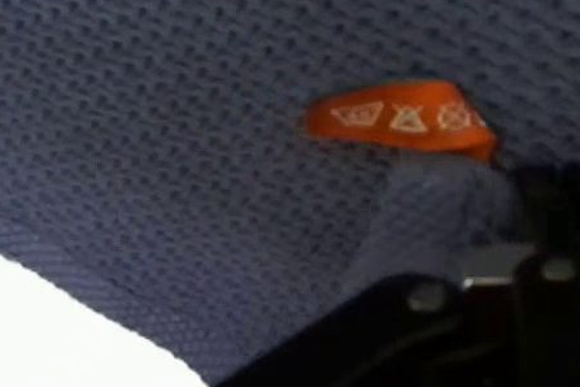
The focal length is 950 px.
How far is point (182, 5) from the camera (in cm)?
18.6
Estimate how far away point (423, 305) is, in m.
0.118
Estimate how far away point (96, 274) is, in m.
0.245
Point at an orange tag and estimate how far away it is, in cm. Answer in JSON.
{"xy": [418, 116], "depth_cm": 17.7}
